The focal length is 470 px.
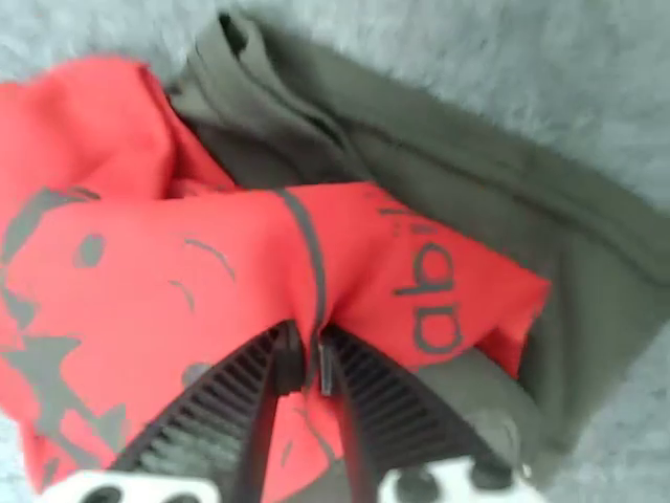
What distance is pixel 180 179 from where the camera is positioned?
0.158m

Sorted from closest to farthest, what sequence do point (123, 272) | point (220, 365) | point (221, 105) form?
point (220, 365) → point (123, 272) → point (221, 105)

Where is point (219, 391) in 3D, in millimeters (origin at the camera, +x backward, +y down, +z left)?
(-101, 29, 24)

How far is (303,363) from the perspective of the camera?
123 mm

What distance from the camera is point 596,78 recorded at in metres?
0.147

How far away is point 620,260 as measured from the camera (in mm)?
145

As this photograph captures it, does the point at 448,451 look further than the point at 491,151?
No

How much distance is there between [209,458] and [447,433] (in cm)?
4.3

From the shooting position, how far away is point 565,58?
0.481 feet

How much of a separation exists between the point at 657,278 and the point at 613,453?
2.79 inches

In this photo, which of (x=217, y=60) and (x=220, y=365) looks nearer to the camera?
(x=220, y=365)

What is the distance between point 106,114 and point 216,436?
116 millimetres

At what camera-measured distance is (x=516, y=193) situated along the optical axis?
0.495 feet

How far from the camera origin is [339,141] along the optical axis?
15.5 centimetres

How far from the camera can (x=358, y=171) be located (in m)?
0.157

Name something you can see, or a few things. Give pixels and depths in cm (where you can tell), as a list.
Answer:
- red shirt (158,263)
- dark olive shirt (503,210): 15.2 cm

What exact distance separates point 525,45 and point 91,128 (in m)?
0.140

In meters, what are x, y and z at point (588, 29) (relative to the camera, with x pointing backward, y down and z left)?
(-0.144, -0.068, -0.078)
